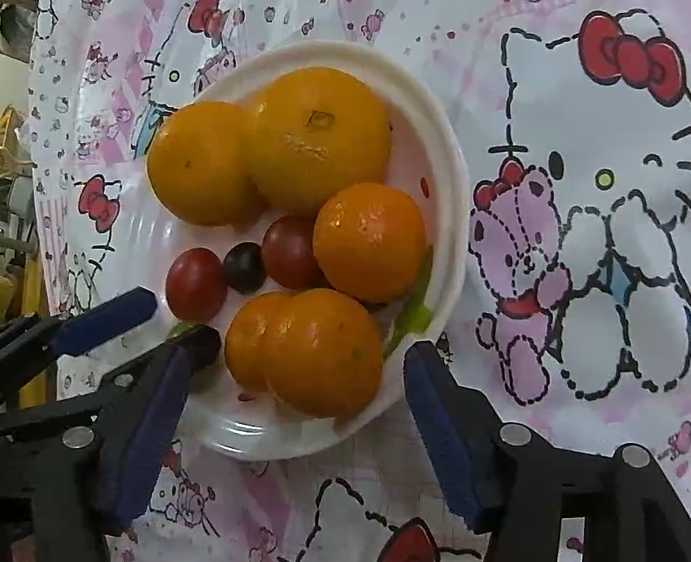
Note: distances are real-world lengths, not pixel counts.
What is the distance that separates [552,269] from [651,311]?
0.125 feet

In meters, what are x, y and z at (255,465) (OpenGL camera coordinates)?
(-0.042, -0.092, -0.199)

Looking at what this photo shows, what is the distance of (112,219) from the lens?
0.886ft

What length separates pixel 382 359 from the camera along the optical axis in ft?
0.519

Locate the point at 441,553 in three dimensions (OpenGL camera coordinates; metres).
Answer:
(0.040, -0.107, -0.144)

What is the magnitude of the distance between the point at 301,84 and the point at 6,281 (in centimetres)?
190.4

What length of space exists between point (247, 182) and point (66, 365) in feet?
0.709

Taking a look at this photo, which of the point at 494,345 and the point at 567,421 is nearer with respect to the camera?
the point at 567,421

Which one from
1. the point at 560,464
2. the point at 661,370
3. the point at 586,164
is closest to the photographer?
the point at 560,464

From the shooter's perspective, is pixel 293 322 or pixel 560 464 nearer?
pixel 560 464

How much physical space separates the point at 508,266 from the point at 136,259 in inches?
7.88

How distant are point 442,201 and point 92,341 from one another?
173 mm

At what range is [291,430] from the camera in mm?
168

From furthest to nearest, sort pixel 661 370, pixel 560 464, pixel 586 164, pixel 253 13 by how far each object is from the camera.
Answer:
pixel 253 13, pixel 586 164, pixel 661 370, pixel 560 464

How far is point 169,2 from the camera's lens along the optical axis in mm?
293

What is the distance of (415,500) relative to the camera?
0.156 meters

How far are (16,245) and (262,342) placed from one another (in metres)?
1.474

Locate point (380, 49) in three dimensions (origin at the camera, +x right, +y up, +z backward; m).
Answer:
(0.019, 0.108, -0.185)

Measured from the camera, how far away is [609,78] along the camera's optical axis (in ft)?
0.400

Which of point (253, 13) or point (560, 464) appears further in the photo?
point (253, 13)

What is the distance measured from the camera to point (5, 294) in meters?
1.368

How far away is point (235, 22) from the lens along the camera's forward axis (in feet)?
0.775

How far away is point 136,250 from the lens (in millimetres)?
236
